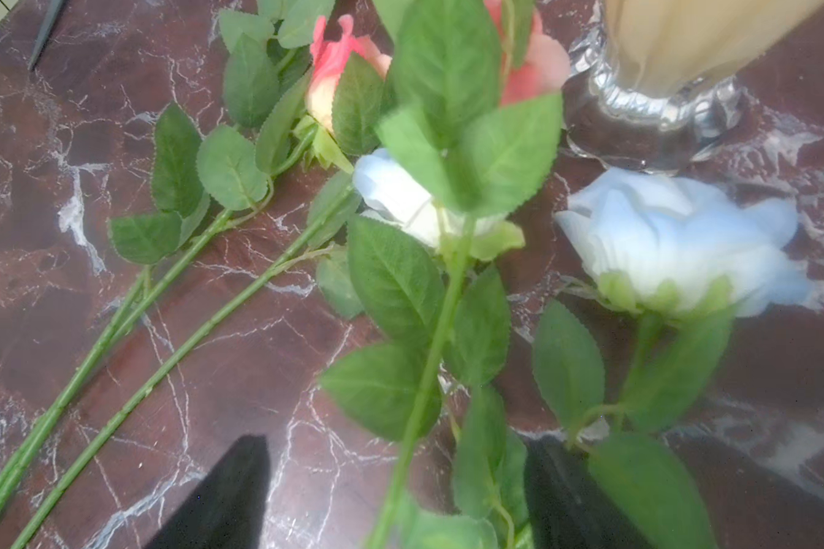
right or left: where does the orange rose stem seen at x=376, y=543 have to go to get to the white rose seen at x=658, y=230? Answer: Right.
Take the white rose seen at x=658, y=230 as the reference point: in the frame, is the orange rose stem seen at x=376, y=543 up or down from it? Answer: Down.
